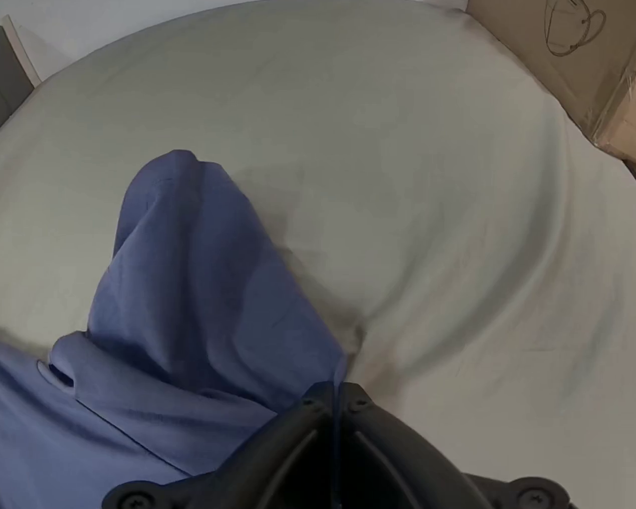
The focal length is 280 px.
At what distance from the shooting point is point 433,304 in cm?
12.8

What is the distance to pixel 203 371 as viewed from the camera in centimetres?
11.8

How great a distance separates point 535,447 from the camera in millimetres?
87

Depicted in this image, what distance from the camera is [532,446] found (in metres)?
0.09

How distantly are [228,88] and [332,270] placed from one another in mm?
225

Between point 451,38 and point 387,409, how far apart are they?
19.40 inches

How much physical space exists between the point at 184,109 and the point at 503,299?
0.975 feet

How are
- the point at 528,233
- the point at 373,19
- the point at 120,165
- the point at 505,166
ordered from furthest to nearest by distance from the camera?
the point at 373,19
the point at 120,165
the point at 505,166
the point at 528,233

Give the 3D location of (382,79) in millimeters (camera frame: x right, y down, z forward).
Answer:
(60, -169, 239)

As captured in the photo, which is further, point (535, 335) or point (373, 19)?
point (373, 19)

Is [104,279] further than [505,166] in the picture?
No

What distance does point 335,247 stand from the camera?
146 millimetres

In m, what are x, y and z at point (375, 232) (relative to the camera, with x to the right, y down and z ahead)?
(0.030, -0.012, 0.150)

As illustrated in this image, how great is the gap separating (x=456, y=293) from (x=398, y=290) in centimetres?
3.0

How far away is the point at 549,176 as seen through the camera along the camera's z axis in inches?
6.70

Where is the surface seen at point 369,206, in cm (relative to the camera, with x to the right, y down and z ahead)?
(2.9, -2.7, 15.9)

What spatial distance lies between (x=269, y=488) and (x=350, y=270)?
0.340ft

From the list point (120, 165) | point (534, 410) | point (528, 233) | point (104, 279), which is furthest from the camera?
point (120, 165)

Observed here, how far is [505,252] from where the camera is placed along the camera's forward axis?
139mm

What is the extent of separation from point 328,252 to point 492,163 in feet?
0.47

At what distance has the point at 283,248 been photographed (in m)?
0.15

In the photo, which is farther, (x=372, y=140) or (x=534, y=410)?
(x=372, y=140)

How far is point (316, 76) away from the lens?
24.5 cm
